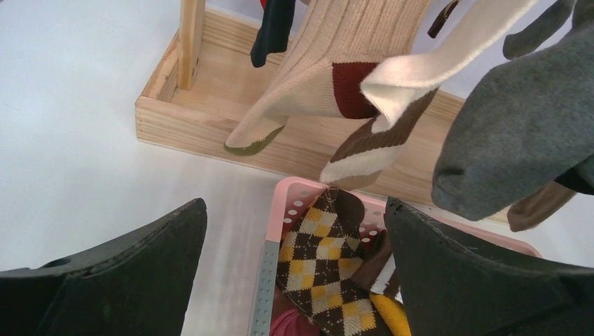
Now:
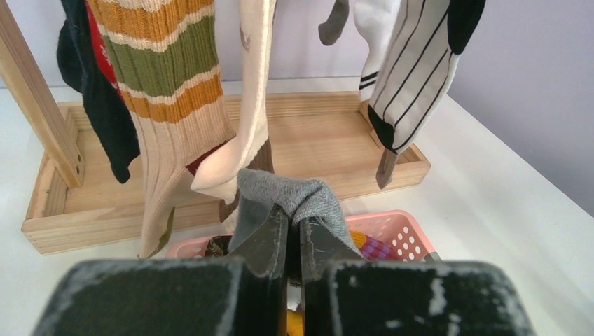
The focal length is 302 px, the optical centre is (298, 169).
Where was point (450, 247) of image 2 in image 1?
hidden
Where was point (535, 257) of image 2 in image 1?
out of view
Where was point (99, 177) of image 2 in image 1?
[206, 88]
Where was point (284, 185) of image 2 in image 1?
moved
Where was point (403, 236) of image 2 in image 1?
hidden
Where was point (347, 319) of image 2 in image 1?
on the gripper
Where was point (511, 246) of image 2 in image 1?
out of view
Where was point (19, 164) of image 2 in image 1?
[139, 49]
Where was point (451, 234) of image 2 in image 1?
hidden
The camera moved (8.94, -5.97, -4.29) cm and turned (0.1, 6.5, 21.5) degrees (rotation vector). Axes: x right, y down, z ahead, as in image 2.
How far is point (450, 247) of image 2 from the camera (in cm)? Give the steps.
Match in image 1: hidden, so can't triangulate
Depth ≈ 46.9 cm
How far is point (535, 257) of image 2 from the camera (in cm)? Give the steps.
Match in image 1: out of view, so can't triangulate
Depth ≈ 48.6 cm
